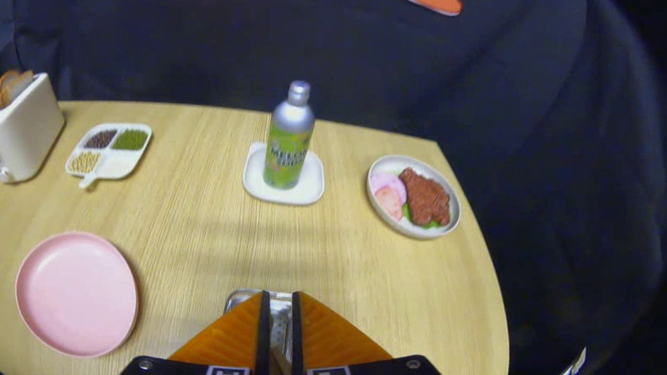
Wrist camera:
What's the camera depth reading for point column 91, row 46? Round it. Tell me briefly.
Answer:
The distance from the camera to point column 91, row 46 is 0.41 meters.
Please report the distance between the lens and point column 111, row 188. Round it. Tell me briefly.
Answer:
In this image, the depth of point column 111, row 188 is roughly 0.34 meters.
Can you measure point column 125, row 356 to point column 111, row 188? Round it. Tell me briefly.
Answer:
The distance from point column 125, row 356 to point column 111, row 188 is 0.30 meters.
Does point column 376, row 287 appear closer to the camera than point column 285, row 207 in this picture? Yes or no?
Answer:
yes
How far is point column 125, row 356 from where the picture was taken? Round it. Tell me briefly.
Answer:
Looking through the camera, point column 125, row 356 is about 0.19 meters away.
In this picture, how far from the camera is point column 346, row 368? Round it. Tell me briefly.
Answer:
From the lens, point column 346, row 368 is about 0.07 meters away.
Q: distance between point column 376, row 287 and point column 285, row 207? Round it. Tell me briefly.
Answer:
Between point column 376, row 287 and point column 285, row 207, the distance is 0.19 meters.
